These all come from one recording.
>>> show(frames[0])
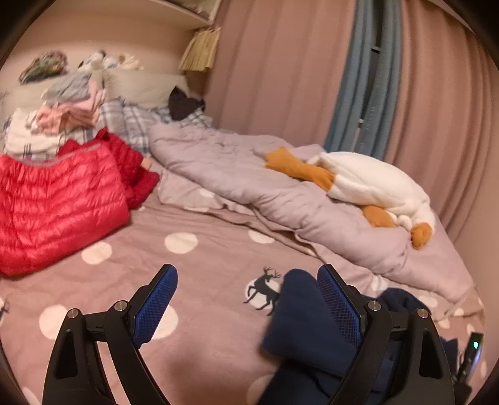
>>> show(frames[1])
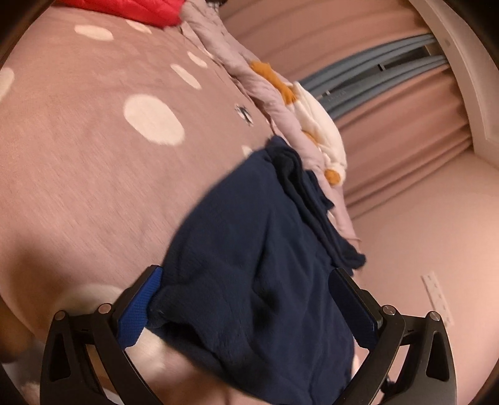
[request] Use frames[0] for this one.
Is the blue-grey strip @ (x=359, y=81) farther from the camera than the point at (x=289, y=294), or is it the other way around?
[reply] blue-grey strip @ (x=359, y=81)
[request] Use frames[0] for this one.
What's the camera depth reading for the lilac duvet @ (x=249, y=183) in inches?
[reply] 21.3
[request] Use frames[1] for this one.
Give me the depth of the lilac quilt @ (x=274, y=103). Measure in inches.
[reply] 21.1
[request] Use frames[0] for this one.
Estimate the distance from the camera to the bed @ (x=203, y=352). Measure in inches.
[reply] 7.7
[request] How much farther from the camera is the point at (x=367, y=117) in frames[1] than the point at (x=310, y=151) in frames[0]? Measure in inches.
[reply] 12.5
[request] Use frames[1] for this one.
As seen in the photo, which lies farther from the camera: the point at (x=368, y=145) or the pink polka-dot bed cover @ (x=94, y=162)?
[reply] point at (x=368, y=145)
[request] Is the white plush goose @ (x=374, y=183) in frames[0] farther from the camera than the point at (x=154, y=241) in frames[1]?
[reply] Yes
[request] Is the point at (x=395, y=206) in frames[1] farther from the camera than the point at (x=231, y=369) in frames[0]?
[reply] Yes
